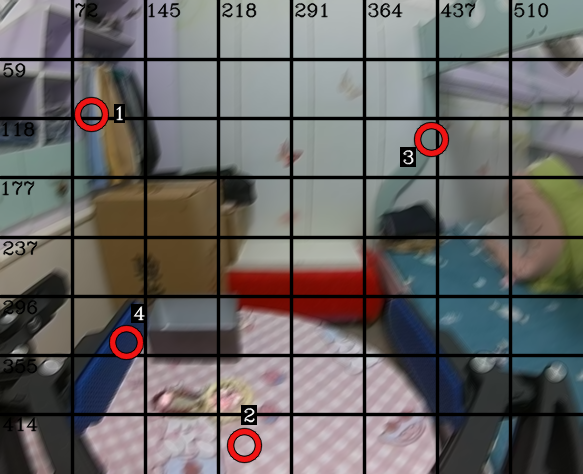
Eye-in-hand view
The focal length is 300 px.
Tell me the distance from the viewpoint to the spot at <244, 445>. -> approximately 29.2 centimeters
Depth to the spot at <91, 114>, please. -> approximately 98.6 centimeters
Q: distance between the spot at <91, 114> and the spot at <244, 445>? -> approximately 129.5 centimeters
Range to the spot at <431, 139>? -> approximately 154.7 centimeters
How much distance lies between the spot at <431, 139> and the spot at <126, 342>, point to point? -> approximately 180.3 centimeters
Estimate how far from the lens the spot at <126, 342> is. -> approximately 8.9 centimeters
